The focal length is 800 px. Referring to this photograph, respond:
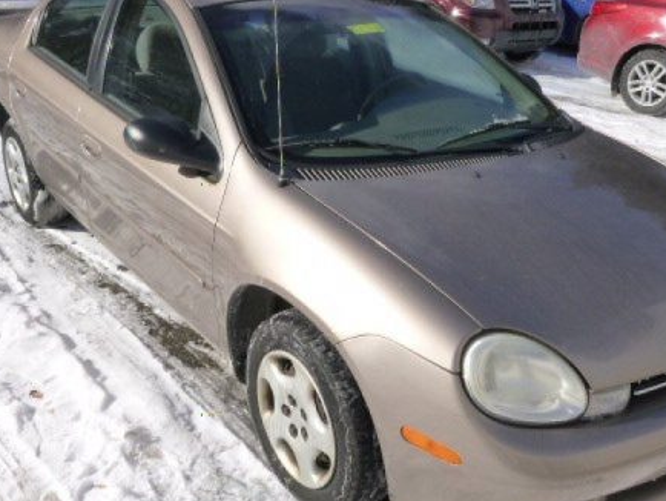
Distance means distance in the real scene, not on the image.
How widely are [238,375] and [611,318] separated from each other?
4.74ft

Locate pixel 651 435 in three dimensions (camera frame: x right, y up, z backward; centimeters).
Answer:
(86, -50, -213)

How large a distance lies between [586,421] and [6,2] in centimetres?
1530

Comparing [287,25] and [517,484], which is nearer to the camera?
[517,484]

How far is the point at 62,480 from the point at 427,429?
138 cm

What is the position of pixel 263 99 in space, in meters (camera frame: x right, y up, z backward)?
(-0.25, 0.55, -2.96)

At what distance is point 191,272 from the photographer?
310 centimetres

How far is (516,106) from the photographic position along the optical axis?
342 cm

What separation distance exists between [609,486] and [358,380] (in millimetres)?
744

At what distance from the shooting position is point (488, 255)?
241 centimetres

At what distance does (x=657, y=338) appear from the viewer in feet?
7.27

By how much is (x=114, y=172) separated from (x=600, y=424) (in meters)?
2.28

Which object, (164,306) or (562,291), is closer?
(562,291)

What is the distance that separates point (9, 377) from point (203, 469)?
40.5 inches

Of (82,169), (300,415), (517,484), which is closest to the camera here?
(517,484)

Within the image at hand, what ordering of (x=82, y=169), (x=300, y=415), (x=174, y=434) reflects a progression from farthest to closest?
(x=82, y=169) → (x=174, y=434) → (x=300, y=415)

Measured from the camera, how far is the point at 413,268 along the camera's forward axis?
231cm

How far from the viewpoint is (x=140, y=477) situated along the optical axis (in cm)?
284

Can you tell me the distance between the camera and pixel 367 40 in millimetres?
3397

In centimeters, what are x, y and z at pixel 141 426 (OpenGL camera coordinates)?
(-72, -66, -310)

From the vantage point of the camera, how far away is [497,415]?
2.10 meters

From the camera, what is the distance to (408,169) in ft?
9.29
